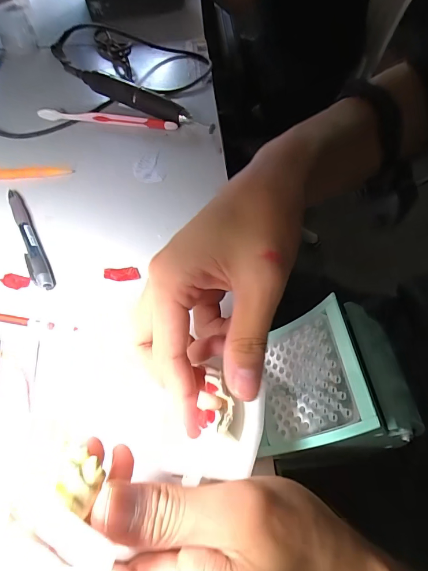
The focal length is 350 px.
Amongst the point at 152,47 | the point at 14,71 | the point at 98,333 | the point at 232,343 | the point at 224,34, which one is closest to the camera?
the point at 232,343

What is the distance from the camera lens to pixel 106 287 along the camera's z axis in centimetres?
28.6

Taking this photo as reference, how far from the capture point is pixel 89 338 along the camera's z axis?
0.875ft

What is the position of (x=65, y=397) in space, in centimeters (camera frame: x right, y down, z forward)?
(-10.5, 7.9, 24.6)

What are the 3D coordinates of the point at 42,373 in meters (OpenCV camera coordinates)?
(-0.125, 0.064, 0.254)

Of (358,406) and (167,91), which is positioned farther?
(167,91)

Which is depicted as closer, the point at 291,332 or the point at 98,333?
the point at 291,332

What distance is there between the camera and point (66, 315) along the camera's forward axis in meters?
0.275

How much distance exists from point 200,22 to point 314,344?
2.329 feet

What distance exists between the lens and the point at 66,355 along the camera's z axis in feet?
0.854

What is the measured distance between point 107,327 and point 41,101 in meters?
0.543

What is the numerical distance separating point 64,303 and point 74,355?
1.80 inches

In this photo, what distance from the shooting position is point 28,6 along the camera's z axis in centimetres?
69.2

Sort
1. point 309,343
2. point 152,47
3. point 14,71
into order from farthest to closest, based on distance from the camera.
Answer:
point 14,71, point 152,47, point 309,343

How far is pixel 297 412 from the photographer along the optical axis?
0.204m

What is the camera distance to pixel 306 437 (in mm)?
194

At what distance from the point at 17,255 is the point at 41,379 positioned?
119 mm

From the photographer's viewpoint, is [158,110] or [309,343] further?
[158,110]

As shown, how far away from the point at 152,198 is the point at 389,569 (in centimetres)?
33.2

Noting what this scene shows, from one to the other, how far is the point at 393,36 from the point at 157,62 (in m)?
0.543

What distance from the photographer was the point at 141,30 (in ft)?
2.286

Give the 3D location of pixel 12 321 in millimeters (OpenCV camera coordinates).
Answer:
(-157, 28, 271)

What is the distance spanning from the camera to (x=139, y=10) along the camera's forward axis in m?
0.640
